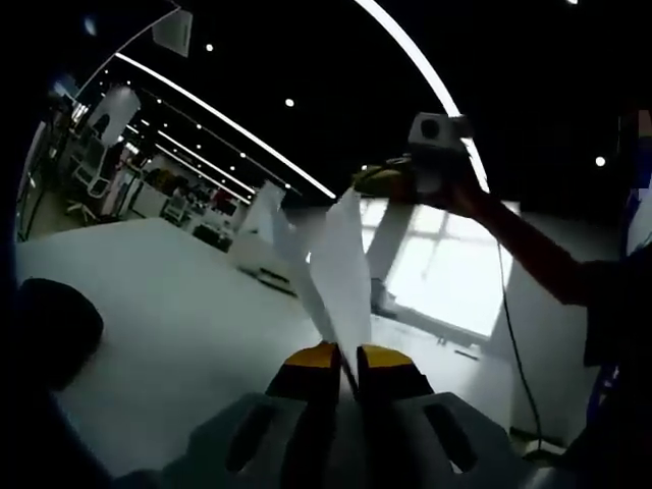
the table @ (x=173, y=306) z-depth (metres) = 0.2
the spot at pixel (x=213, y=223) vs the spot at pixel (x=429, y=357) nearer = spot at pixel (x=429, y=357)
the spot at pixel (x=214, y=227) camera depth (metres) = 3.3
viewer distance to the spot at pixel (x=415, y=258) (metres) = 3.1
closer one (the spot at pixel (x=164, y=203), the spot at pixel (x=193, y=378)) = spot at pixel (x=193, y=378)
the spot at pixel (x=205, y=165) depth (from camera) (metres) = 4.9
